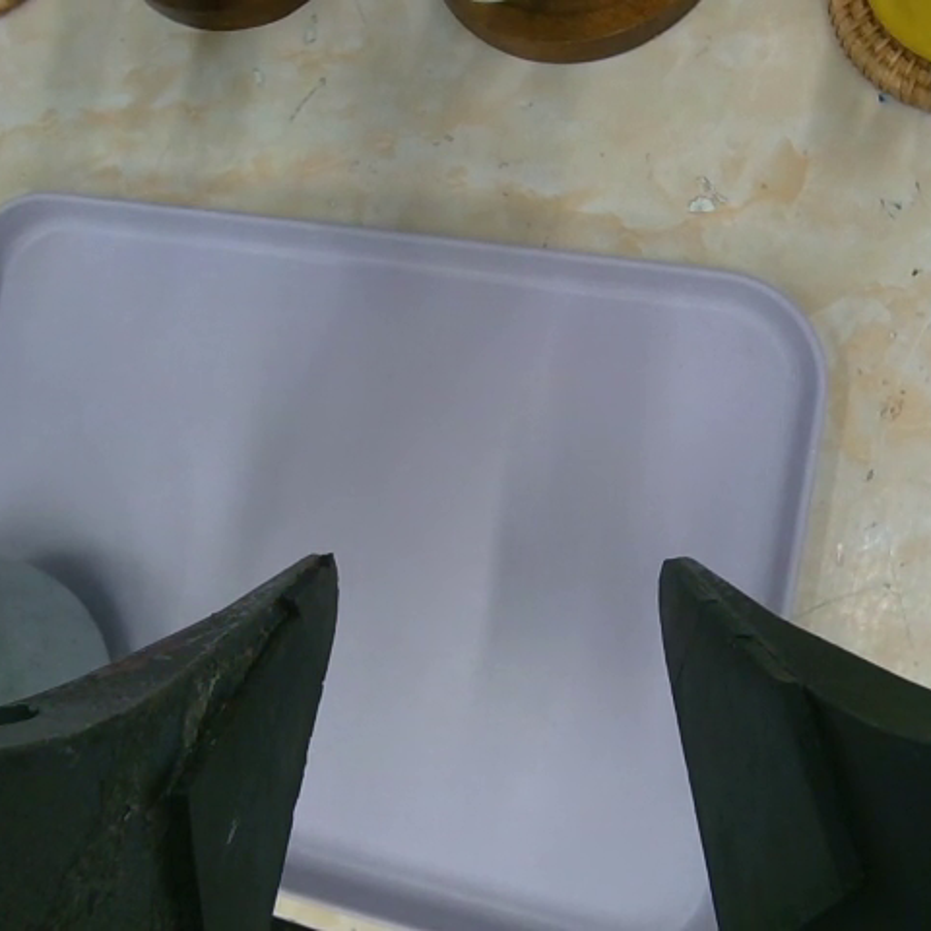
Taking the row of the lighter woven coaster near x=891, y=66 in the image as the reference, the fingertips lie below it.
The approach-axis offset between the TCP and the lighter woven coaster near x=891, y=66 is 6 in.
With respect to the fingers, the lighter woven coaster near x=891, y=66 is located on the right.
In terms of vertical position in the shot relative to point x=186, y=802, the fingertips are further up.
